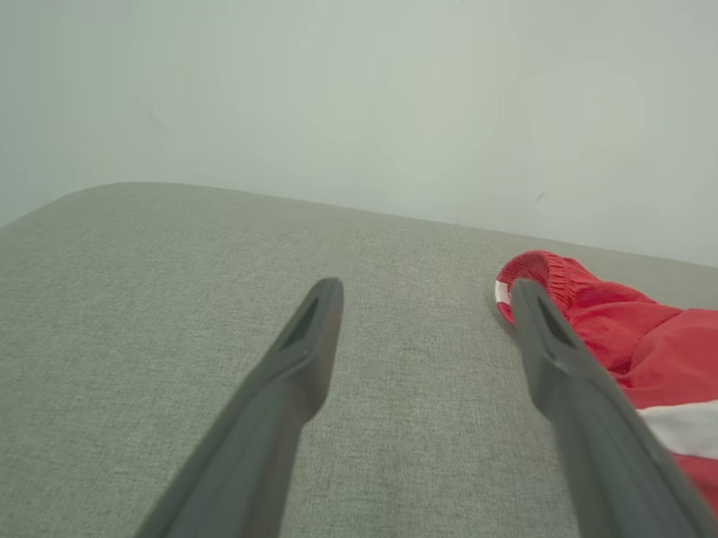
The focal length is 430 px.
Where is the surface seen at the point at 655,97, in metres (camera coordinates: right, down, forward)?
(0.430, -0.252, 0.564)

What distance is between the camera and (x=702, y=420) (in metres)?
0.179

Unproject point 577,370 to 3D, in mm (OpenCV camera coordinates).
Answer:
(40, 18, 72)

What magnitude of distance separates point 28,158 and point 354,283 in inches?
25.24

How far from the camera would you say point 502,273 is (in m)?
0.315

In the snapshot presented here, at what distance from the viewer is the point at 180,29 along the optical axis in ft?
1.940

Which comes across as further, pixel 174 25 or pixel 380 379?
pixel 174 25

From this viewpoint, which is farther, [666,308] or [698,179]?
[698,179]

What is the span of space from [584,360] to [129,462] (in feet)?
0.700

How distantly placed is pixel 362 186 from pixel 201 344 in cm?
44.8

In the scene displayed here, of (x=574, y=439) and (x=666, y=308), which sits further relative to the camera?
(x=666, y=308)

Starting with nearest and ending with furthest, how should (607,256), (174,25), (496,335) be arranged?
(496,335)
(607,256)
(174,25)

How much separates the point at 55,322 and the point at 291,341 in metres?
0.260

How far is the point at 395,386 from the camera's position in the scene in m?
0.249

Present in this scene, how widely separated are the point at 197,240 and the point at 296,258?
0.088 m

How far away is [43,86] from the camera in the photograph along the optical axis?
2.105ft

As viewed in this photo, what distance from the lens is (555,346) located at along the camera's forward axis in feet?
0.257

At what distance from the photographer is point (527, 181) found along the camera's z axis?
0.641 metres

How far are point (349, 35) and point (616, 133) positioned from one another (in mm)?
414

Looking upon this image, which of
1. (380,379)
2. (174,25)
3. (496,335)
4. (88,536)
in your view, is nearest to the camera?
(88,536)

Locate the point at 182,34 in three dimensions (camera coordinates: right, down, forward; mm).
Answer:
(-233, -314, 593)

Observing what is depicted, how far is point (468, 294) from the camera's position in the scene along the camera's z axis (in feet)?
1.103

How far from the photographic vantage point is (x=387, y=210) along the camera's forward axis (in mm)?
685
